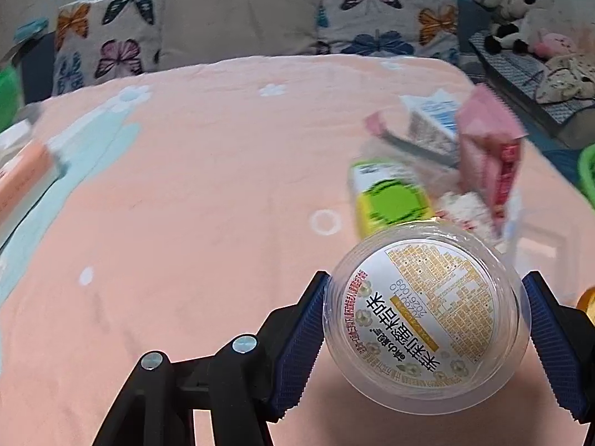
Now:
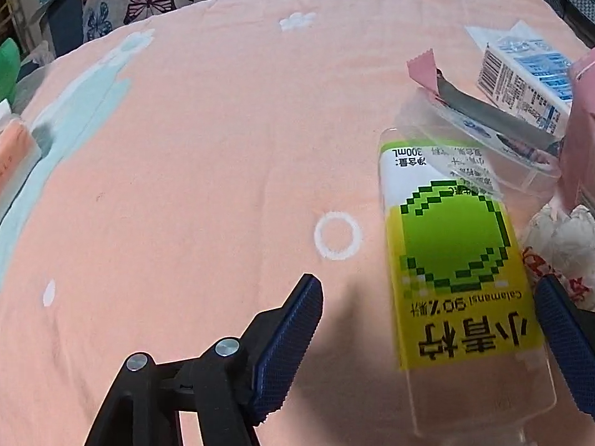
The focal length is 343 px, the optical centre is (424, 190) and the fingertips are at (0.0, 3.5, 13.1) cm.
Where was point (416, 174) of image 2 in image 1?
[373, 177]
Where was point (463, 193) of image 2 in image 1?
[399, 185]
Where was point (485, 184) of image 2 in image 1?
[411, 180]
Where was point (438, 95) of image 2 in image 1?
[382, 136]
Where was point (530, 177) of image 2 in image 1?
[438, 176]
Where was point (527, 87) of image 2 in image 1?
[438, 133]
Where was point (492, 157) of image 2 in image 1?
[416, 168]
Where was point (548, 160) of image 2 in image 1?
[452, 171]
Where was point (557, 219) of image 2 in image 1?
[455, 197]
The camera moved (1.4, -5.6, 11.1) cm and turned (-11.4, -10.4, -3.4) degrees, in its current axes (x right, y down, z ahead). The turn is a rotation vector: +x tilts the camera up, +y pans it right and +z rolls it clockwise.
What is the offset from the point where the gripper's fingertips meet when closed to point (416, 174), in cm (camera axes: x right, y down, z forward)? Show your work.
Same point in image 1: (373, 177)
Lens distortion: small
Without the rotation = (373, 177) rotated by (11.4, 10.4, 3.4) degrees = (438, 106)
Disparity in y = 106 - 174 = -68 px
Pixels from centre = 106 - 190 = -84 px
Depth = (focal length × move down - pixels from centre × move ahead) / disparity = (343 × (-5.6) - (-84) × 11.1) / (-68) = (-1920.8 - (-932.4)) / (-68) = -988.4 / (-68) = 14.5 cm
Right of the camera = (x - centre x) × depth / focal length = (416 - 424) × 14.5 / 343 = -0.3 cm
Down from the camera = (y - centre y) × depth / focal length = (174 - 190) × 14.5 / 343 = -0.7 cm
Offset = (right, down, depth) - fingertips = (-0.3, -0.7, 14.5) - (0.0, 3.5, 13.1) = (-0.3, -4.2, 1.4) cm
If I closed now, would that point be between the fingertips? no
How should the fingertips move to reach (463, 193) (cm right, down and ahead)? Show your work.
Same point in image 1: (399, 185)
Lens distortion: small
Without the rotation = (399, 185) rotated by (11.4, 10.4, 3.4) degrees = (464, 116)
Disparity in y = 116 - 193 = -77 px
Pixels from centre = 116 - 190 = -74 px
Depth = (focal length × move down - pixels from centre × move ahead) / disparity = (343 × (-5.6) - (-74) × 11.1) / (-77) = (-1920.8 - (-821.4)) / (-77) = -1099.4 / (-77) = 14.3 cm
Right of the camera = (x - centre x) × depth / focal length = (463 - 424) × 14.3 / 343 = 1.6 cm
Down from the camera = (y - centre y) × depth / focal length = (193 - 190) × 14.3 / 343 = 0.1 cm
Offset = (right, down, depth) - fingertips = (1.6, 0.1, 14.3) - (0.0, 3.5, 13.1) = (1.6, -3.4, 1.2) cm
If I closed now, would that point be between the fingertips? no
